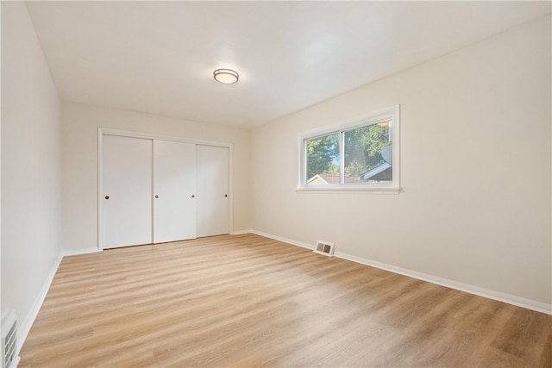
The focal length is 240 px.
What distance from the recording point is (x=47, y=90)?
2.70m

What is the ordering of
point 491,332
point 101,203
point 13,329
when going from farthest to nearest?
point 101,203 > point 491,332 > point 13,329

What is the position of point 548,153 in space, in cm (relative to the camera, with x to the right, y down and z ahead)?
(226, -25, 199)

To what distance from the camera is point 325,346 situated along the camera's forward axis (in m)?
1.58

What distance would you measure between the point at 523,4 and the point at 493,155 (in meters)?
1.22

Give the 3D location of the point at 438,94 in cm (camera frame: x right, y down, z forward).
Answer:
(179, -99, 264)

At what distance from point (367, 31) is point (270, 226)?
3940 millimetres

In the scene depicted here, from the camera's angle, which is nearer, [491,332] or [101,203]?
[491,332]

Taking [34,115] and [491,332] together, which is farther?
[34,115]

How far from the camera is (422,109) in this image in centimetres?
278

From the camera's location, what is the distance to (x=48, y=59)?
2.65m

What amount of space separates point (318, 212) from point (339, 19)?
2772mm

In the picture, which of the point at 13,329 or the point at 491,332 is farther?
the point at 491,332

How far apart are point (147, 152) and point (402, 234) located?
4519 millimetres

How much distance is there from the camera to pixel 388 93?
311 cm

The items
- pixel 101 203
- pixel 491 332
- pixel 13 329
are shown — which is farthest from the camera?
pixel 101 203

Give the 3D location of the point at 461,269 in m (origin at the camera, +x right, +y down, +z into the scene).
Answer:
(1.90, 0.87, 2.46)

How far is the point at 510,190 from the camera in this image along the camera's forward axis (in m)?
2.17

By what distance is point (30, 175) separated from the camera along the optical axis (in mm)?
1967

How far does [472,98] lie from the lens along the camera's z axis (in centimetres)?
240

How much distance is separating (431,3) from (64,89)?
4519mm

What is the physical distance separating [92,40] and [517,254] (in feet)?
14.6

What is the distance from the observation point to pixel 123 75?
3.05 metres
